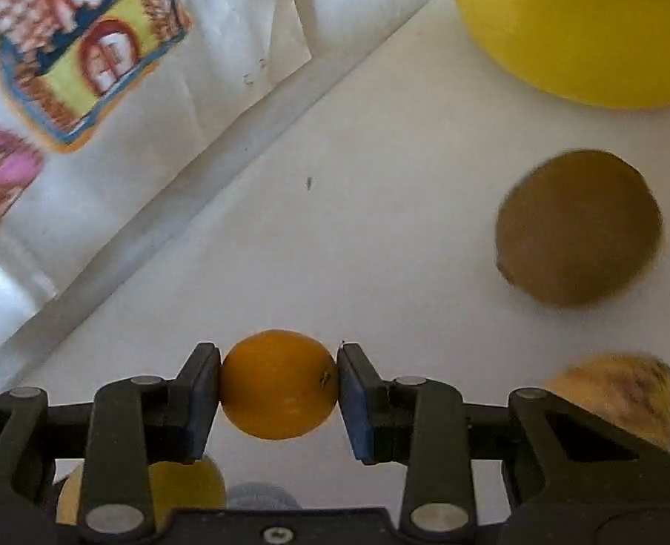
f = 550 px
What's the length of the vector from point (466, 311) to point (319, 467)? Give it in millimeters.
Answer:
80 mm
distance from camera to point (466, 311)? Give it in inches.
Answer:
8.3 in
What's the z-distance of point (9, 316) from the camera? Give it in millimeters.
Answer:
210 mm
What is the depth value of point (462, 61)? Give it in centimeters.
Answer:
27.8 cm
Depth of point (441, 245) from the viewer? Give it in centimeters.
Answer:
22.8 cm
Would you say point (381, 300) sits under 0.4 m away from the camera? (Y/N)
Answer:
Y
